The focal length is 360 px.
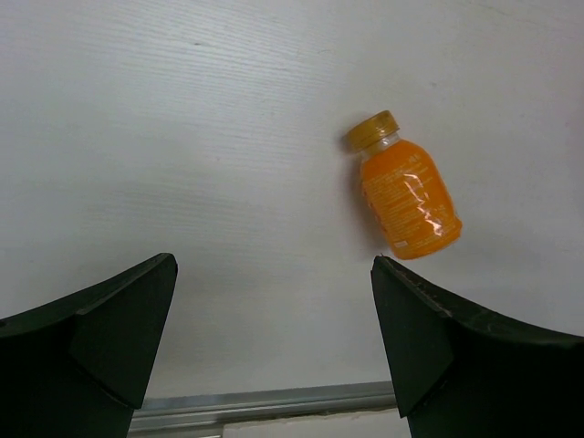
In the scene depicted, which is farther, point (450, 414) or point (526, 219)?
point (526, 219)

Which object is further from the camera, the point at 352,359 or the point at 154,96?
the point at 352,359

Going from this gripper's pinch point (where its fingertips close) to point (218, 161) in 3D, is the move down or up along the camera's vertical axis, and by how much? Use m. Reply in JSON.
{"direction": "up", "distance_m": 0.065}

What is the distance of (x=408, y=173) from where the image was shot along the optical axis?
0.28m

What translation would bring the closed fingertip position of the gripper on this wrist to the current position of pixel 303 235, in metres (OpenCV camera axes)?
(0.021, -0.005, 0.167)

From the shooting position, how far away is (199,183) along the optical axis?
0.28 m

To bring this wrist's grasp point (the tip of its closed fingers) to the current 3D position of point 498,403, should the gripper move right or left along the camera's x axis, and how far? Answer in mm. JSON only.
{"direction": "right", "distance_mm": 43}

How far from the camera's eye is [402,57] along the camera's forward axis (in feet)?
1.02

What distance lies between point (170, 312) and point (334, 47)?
0.840ft

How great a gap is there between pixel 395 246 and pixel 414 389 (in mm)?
212

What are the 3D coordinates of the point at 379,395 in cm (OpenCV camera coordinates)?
(10.0, 18.5, 37.9)

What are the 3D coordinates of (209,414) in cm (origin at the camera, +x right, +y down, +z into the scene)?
(-7.0, 17.8, 32.9)

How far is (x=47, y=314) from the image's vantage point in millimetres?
83

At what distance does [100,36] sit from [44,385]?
247mm

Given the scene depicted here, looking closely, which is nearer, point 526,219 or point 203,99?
point 203,99

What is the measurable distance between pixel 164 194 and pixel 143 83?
82 mm

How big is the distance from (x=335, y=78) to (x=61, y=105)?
207mm

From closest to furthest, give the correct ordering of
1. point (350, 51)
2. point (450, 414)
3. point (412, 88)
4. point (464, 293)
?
point (450, 414) < point (350, 51) < point (412, 88) < point (464, 293)

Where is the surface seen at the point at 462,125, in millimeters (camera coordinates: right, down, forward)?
(171, -94, 343)

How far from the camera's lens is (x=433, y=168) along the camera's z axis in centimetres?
28.4

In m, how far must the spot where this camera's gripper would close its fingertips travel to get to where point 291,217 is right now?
0.16

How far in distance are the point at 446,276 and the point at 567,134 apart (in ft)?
0.67

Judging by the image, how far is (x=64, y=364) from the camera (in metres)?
0.08

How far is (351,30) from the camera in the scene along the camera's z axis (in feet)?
0.96

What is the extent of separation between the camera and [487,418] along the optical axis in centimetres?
6.7

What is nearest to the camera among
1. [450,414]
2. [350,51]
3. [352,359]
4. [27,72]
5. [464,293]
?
[450,414]

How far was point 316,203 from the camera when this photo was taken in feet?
1.03
